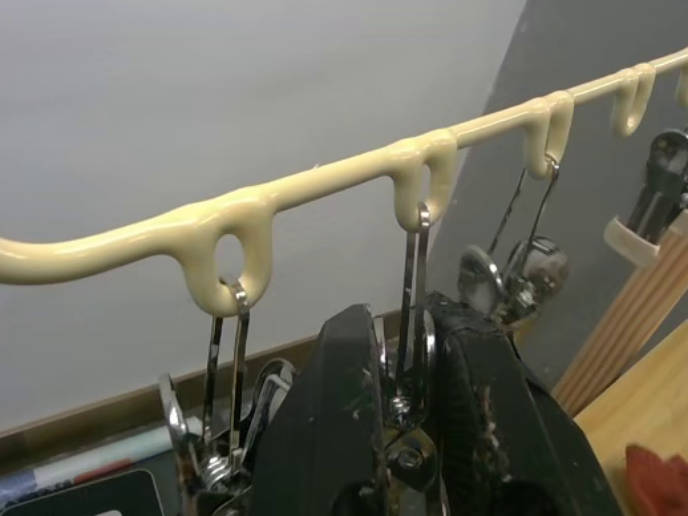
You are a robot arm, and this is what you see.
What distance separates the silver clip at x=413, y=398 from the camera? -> About 8.6 cm.
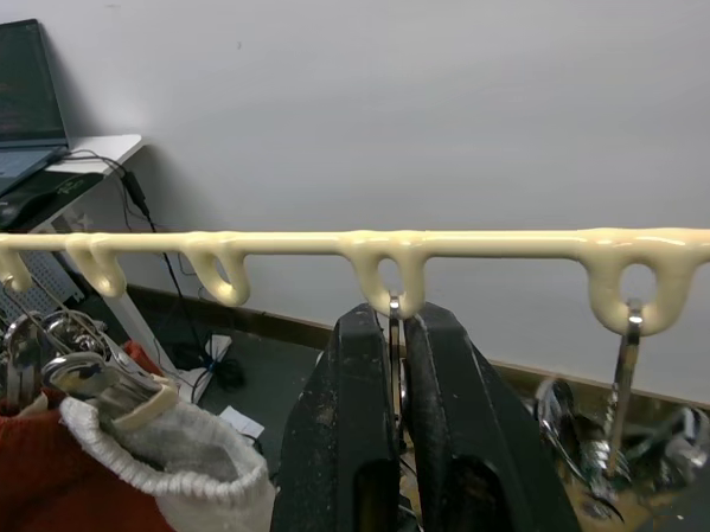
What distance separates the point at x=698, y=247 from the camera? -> About 7.7 cm.
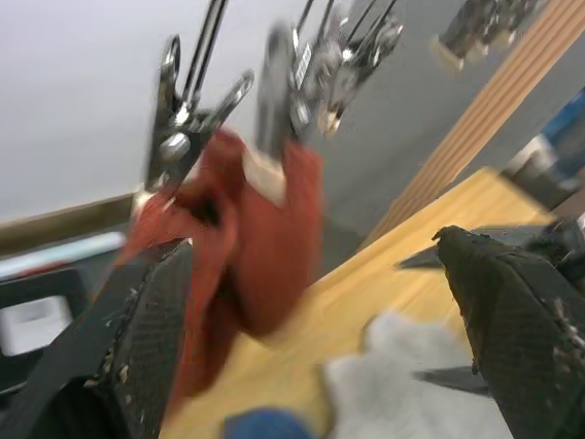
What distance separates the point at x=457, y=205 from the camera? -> About 50.0 cm.
